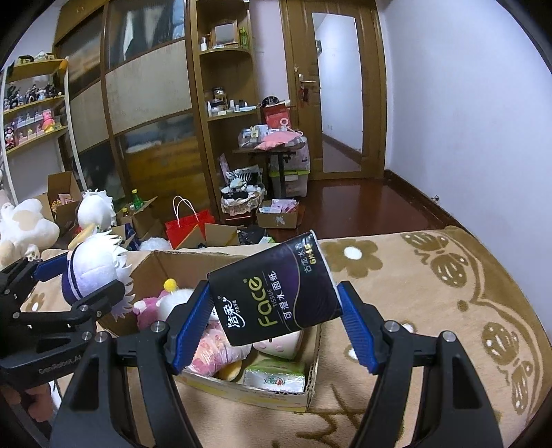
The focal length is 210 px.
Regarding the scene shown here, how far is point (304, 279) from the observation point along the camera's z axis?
0.10 metres

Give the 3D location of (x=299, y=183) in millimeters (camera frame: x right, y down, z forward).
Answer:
(174, -330, 1532)

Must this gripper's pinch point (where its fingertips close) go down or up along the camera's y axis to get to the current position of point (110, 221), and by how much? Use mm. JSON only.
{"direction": "up", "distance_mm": 77}

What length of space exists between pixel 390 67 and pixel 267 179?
1.59 meters

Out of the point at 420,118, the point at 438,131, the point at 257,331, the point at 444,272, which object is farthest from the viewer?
the point at 420,118

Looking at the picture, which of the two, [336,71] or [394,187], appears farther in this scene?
[394,187]

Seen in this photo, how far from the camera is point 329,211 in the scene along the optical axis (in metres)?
1.48

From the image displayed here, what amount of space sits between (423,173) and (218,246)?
155.9cm

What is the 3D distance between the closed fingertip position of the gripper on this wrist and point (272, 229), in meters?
1.14

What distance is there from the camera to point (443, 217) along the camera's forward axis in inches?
45.16

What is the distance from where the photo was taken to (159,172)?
1.30 m

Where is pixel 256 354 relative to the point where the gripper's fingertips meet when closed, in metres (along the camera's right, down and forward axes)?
(-0.025, 0.122, 0.106)

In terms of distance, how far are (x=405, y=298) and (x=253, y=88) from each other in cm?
144.8

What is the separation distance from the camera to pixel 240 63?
108.7 cm

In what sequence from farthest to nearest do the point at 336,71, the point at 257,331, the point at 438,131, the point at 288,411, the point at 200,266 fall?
the point at 336,71, the point at 438,131, the point at 200,266, the point at 288,411, the point at 257,331

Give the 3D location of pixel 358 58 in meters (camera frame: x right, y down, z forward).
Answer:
(0.735, -1.514, 1.328)

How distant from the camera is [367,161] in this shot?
1848 mm

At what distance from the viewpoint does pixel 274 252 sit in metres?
0.10

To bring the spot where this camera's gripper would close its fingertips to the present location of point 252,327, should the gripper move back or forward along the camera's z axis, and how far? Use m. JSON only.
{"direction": "back", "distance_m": 0.029}

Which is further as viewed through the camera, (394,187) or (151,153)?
(394,187)

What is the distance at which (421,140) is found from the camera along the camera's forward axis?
4.180ft

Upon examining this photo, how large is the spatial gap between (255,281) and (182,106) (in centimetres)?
129.9

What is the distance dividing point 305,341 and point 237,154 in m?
1.38

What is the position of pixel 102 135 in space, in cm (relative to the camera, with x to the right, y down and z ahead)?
(-123.0, -66.3, 103.3)

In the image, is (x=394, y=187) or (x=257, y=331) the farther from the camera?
(x=394, y=187)

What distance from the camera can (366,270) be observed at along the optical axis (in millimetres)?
337

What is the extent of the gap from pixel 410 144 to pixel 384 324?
1895 millimetres
